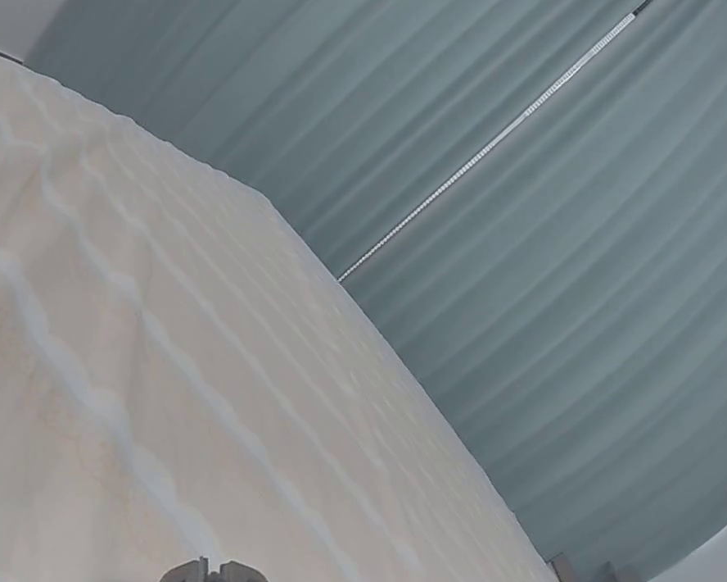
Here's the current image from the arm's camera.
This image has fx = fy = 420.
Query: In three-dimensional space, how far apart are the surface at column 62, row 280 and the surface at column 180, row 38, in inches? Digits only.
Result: 63.2
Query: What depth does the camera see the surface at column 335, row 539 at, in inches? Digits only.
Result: 8.4
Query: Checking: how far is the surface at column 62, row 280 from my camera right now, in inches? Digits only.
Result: 6.4
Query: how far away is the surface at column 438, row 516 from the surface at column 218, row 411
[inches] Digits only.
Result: 13.2
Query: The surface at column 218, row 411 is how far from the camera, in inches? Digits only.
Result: 8.0
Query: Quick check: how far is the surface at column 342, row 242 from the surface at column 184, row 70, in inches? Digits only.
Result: 33.3
